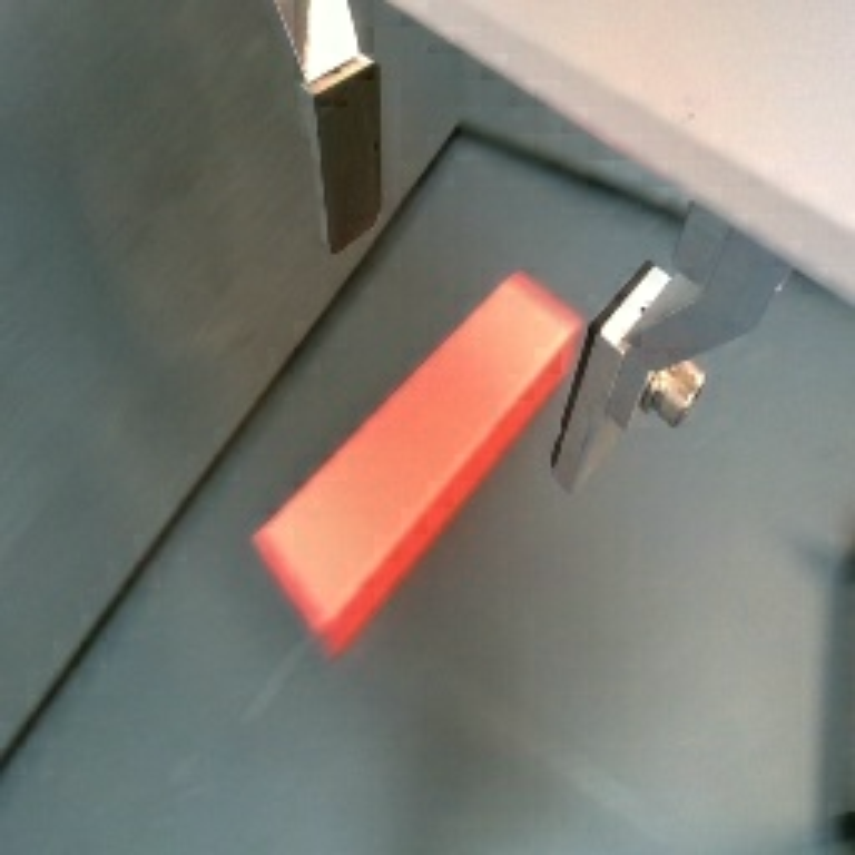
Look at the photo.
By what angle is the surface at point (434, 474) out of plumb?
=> 87°
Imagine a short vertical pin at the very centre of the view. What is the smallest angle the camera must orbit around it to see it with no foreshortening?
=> 52°
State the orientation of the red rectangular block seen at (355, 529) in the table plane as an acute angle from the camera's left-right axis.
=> 46°
